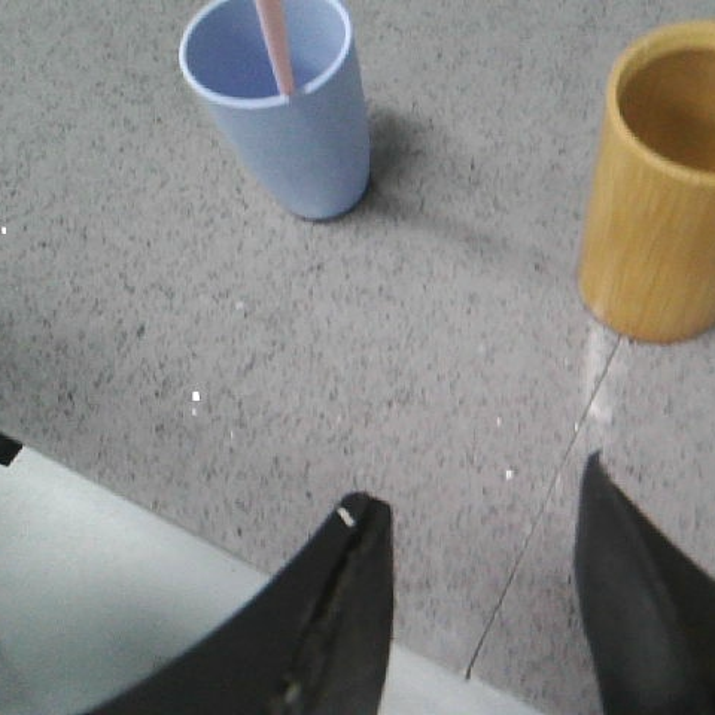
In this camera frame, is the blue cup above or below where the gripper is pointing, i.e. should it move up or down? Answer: up
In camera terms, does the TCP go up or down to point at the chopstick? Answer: up
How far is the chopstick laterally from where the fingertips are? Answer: left: 0.072 meters
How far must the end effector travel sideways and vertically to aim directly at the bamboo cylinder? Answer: right: 0.078 meters, then up: 0.034 meters
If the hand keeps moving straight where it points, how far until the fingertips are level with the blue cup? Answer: 0.236 meters
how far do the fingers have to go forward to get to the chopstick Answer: 0.180 meters
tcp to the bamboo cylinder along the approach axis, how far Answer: 0.162 meters
